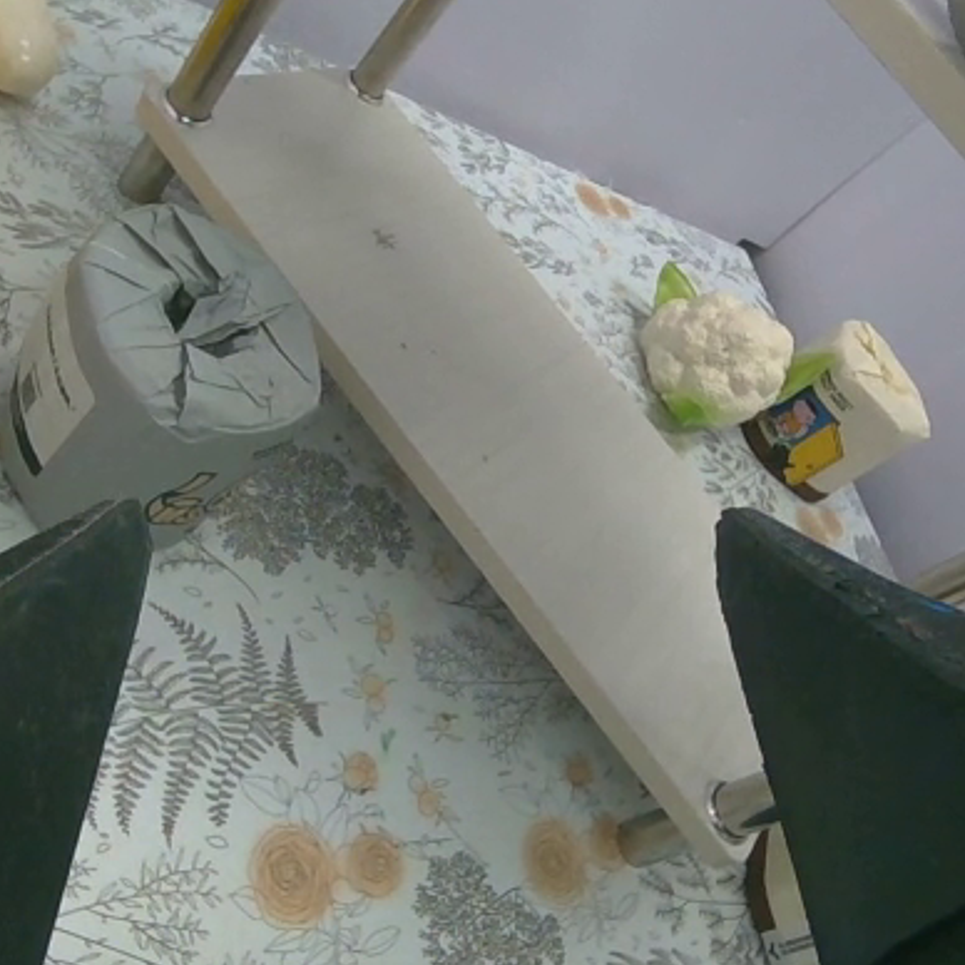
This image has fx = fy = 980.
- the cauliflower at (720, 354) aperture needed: 11.7 cm
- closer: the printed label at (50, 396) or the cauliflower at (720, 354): The printed label
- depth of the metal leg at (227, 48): 49.2 cm
